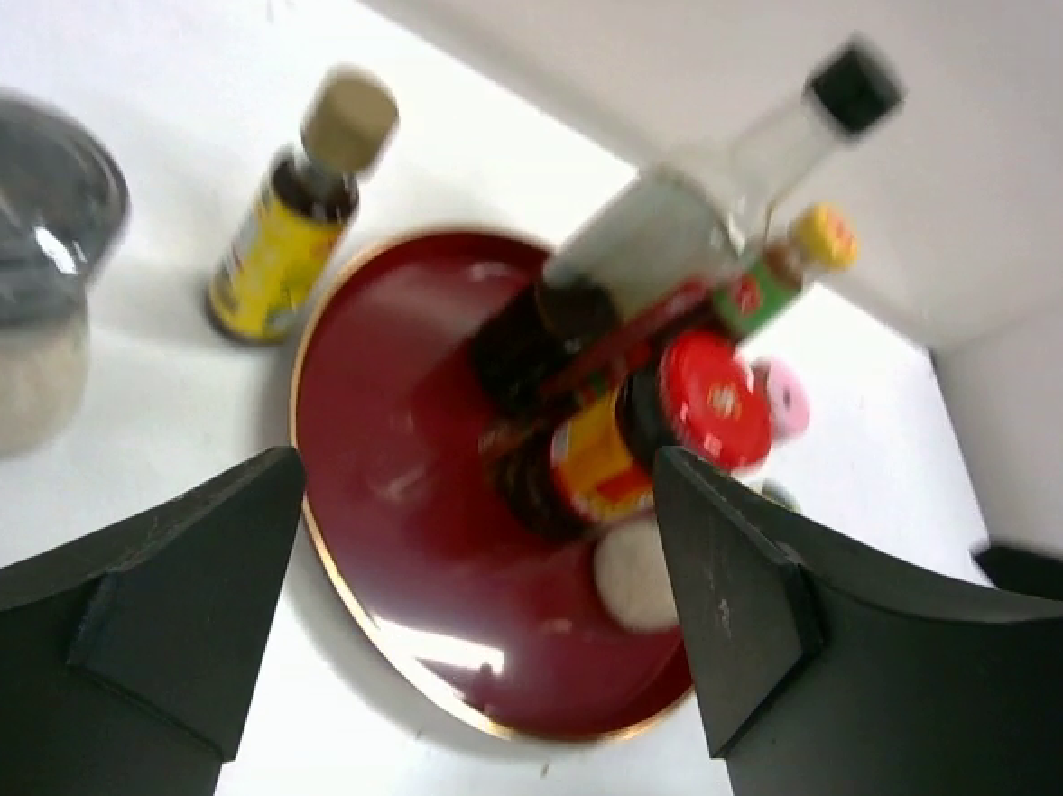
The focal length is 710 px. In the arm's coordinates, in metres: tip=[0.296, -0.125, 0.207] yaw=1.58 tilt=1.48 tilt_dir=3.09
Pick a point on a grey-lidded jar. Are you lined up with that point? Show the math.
Grey-lidded jar: at (15, 287)
Where the gripper would land if it went straight down: (220, 642)
Offset right in the image: about -0.099 m
Offset up in the image: about 0.059 m
Image right, in the arm's axes = (cos(yaw), sin(yaw)) = (cos(1.58), sin(1.58)) = (-0.009, 1.000)
Image up, in the arm's axes = (-sin(yaw), cos(yaw)) = (-1.000, -0.009)
Move = offset right * image right + offset up * image up = -0.099 * (-0.009, 1.000) + 0.059 * (-1.000, -0.009) = (-0.058, -0.100) m
Target = tip + move = (0.296, -0.125) + (-0.058, -0.100) = (0.238, -0.225) m
Distance to move = sqrt((-0.058)^2 + (-0.100)^2) = 0.116 m
Lined up (within 0.02 m)? 0.116 >= 0.02, so no
